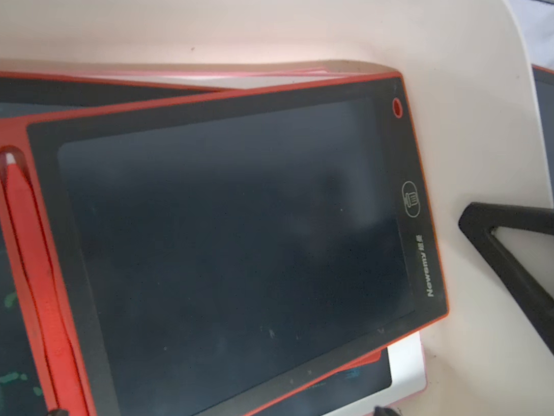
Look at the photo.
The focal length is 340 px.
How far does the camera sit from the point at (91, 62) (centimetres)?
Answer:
The point at (91, 62) sits about 14.3 cm away.
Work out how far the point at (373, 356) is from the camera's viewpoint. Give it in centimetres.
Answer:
About 20.3 cm.
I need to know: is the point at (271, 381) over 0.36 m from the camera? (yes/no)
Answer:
no
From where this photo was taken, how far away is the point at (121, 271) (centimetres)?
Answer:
That's 12.6 cm.
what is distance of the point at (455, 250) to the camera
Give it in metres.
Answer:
The camera is 0.229 m from the point at (455, 250).
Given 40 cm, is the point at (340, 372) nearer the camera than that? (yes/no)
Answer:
yes
